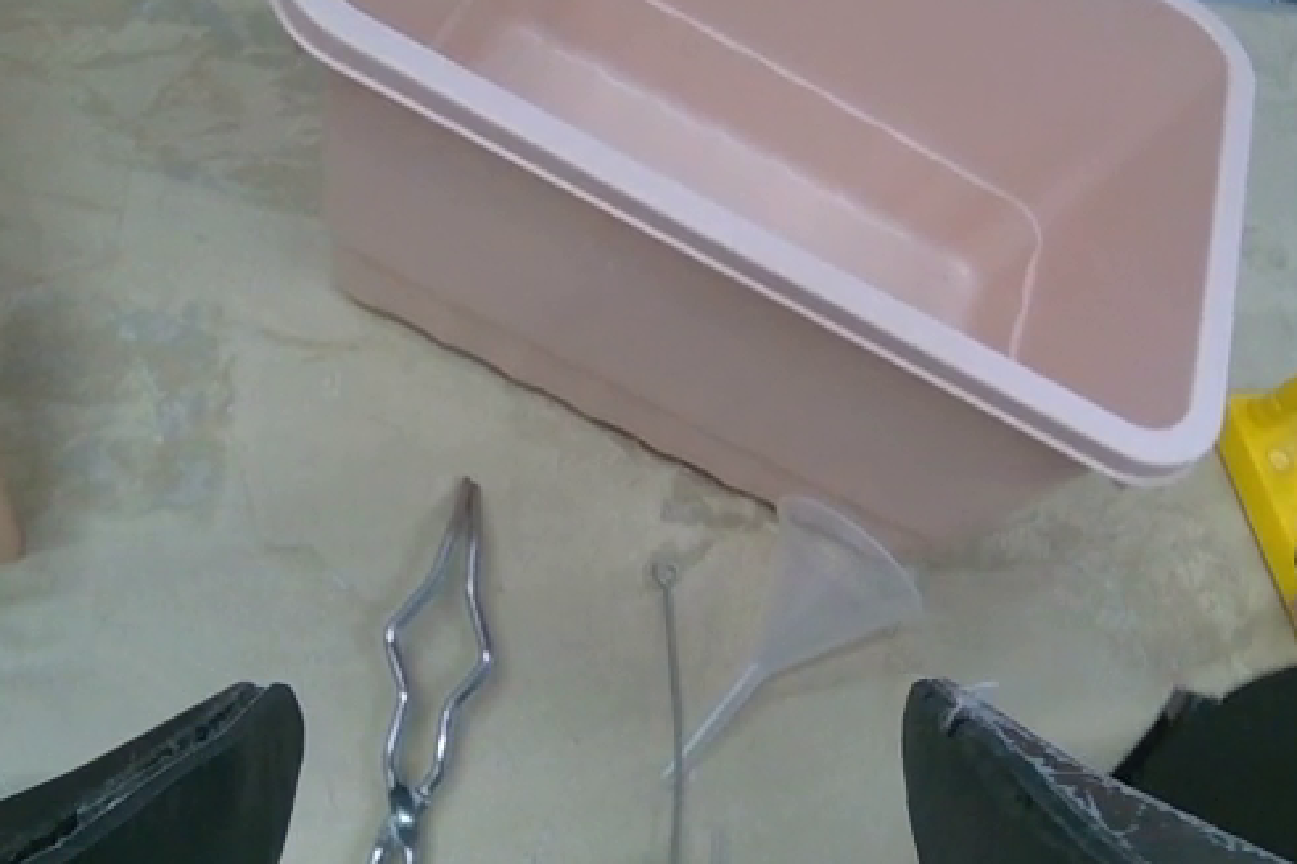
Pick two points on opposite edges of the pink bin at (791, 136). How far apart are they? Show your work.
True size ≈ 29.3 cm
Opposite edges: (328, 206), (1242, 206)
Apparent size = 1242 - 328 = 914 px
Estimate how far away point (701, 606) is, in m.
0.409
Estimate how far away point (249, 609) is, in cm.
35.8
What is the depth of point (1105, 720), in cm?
44.6
